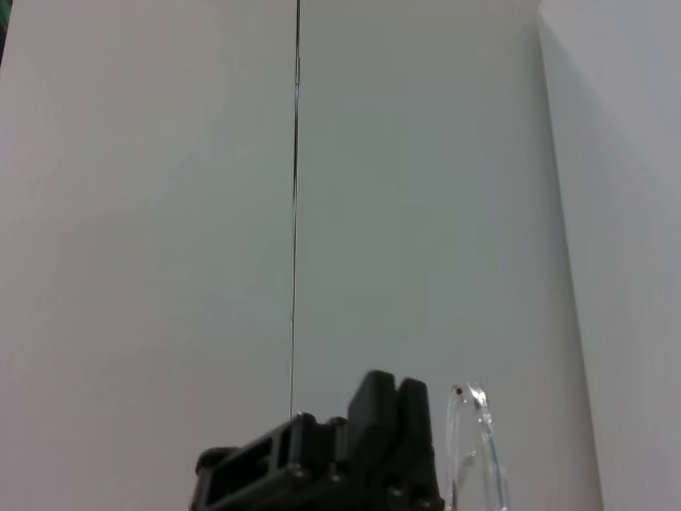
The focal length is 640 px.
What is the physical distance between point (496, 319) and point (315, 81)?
15.85 inches

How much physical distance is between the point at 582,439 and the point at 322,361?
1.075 feet

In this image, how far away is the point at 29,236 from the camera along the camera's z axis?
77.8 centimetres

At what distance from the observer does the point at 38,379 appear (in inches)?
28.70

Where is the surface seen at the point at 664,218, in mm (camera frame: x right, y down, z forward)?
(314, -38, 644)

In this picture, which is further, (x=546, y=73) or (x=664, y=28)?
(x=546, y=73)

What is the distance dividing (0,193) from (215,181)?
0.26 metres

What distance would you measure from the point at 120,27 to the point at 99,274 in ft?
1.13

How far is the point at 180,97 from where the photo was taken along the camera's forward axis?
33.69 inches

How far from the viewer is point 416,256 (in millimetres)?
833

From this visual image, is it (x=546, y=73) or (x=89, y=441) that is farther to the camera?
(x=546, y=73)

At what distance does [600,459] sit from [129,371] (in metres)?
0.55

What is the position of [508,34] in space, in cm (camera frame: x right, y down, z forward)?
(23.5, -32.6, 95.0)

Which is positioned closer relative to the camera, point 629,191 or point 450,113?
point 629,191

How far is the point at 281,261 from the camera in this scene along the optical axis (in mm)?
809

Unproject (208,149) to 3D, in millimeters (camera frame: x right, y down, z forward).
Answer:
(-182, -140, 840)

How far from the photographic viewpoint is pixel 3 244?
0.77m

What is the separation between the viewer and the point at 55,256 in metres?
0.78

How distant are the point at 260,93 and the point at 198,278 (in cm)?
26.9

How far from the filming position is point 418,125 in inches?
34.99

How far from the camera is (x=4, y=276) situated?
76.0cm
